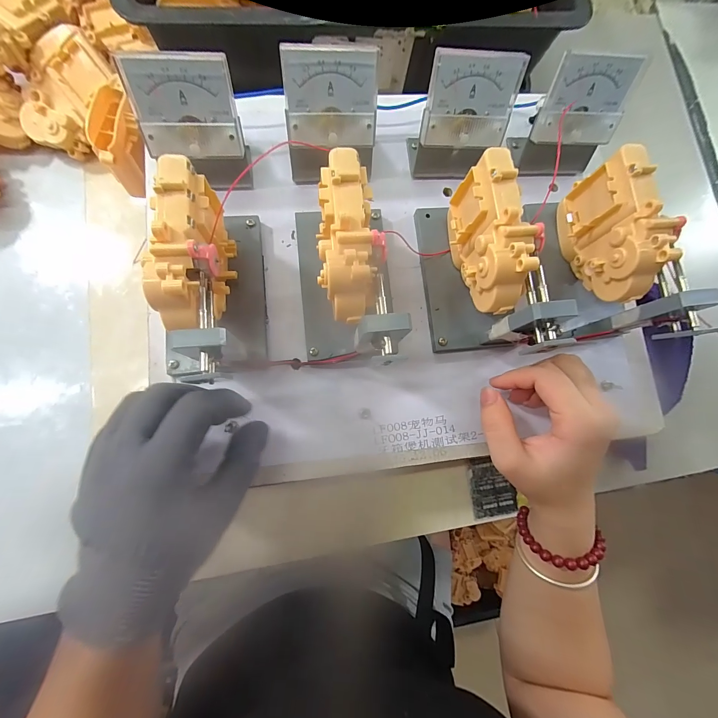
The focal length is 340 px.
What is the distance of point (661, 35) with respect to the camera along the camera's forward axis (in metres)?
0.434

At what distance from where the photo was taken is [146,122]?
22.4 centimetres

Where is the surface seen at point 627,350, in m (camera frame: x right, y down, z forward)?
(0.226, -0.007, 0.284)

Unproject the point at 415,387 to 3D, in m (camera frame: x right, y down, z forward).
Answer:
(0.044, 0.022, 0.262)

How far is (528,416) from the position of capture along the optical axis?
0.266 metres

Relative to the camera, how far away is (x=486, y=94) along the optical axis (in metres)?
0.244

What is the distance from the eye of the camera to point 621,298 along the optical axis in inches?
9.10

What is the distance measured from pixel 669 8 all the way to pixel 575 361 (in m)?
0.579

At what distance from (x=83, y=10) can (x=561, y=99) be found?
45.3cm

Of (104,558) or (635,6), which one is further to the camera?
(635,6)

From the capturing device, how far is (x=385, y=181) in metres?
0.289

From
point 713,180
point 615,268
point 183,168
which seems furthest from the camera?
point 713,180

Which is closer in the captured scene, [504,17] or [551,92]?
[551,92]

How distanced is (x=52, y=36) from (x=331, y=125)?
0.276 m

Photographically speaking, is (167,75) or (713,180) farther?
(713,180)

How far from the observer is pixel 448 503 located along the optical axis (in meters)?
0.325

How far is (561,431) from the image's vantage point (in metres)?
0.212

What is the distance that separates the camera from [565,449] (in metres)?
0.210

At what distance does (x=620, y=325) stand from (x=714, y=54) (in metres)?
0.507

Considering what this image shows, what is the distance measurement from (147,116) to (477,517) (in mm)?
411

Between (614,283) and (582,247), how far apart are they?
47mm

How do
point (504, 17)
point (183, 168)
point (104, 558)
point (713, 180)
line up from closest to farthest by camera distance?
1. point (104, 558)
2. point (183, 168)
3. point (504, 17)
4. point (713, 180)

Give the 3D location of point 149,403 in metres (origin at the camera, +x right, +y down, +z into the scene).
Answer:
(-0.109, 0.023, 0.175)
